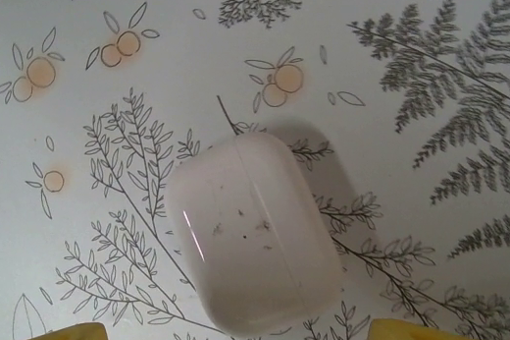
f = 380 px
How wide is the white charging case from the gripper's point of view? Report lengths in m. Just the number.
0.04
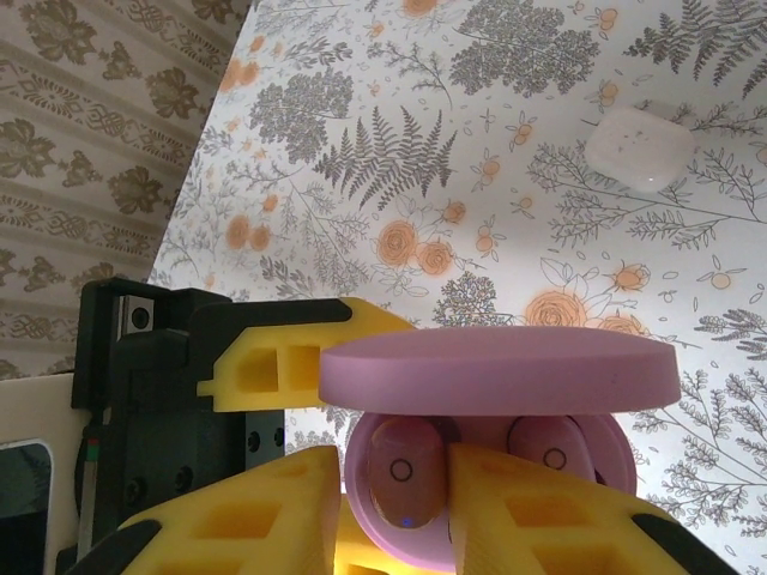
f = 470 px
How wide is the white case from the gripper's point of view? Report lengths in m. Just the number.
0.06
